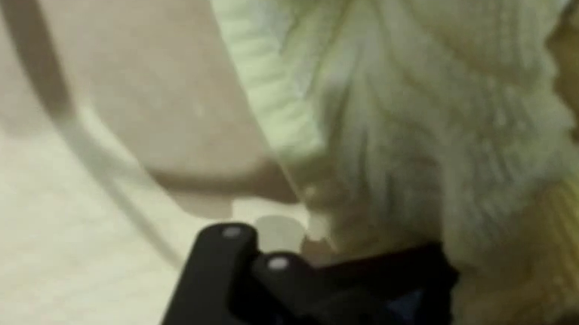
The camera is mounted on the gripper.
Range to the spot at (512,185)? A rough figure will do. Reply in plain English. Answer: Depth: 11 cm.
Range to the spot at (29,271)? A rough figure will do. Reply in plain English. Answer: Depth: 19 cm.
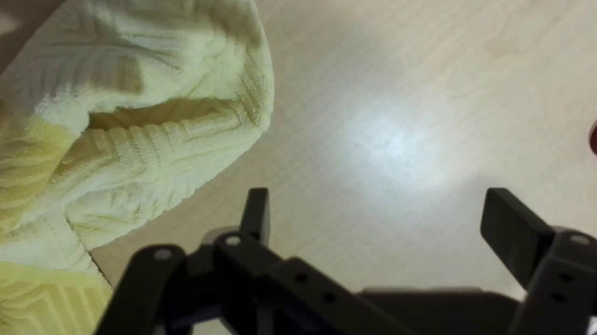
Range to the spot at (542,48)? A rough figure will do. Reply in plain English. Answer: Depth: 32 cm.
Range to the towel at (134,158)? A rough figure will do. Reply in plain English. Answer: Depth: 24 cm.
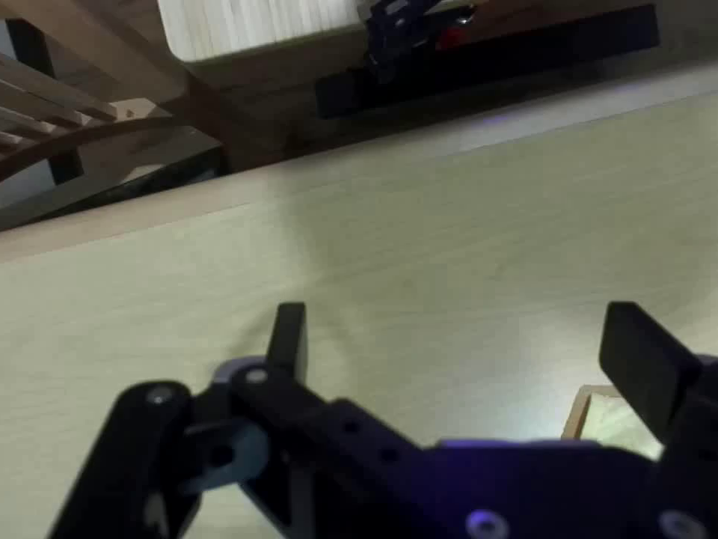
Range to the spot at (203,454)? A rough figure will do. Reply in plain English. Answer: Depth: 11 cm.
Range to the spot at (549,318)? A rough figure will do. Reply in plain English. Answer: Depth: 45 cm.
